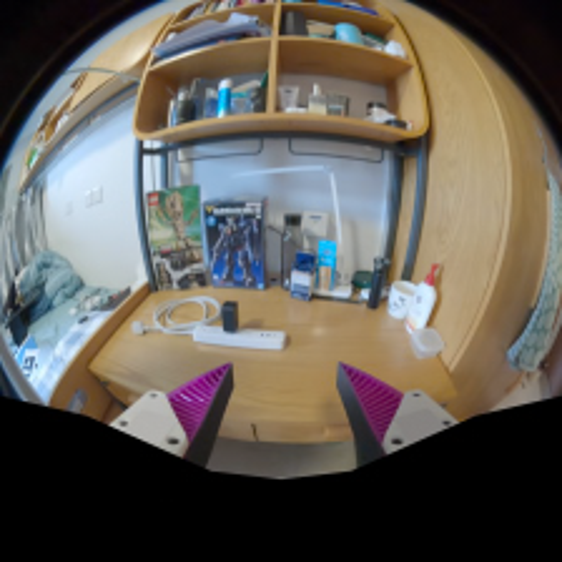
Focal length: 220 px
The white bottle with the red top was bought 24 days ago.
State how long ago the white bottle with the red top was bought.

24 days ago

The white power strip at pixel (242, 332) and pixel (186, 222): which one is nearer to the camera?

the white power strip at pixel (242, 332)

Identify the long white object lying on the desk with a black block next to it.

a power strip

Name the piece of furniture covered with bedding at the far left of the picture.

a bed

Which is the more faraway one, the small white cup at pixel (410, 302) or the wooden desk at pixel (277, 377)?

the small white cup

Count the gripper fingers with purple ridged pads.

two

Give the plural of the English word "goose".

geese

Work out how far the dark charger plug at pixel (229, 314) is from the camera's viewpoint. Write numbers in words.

forty-eight centimetres

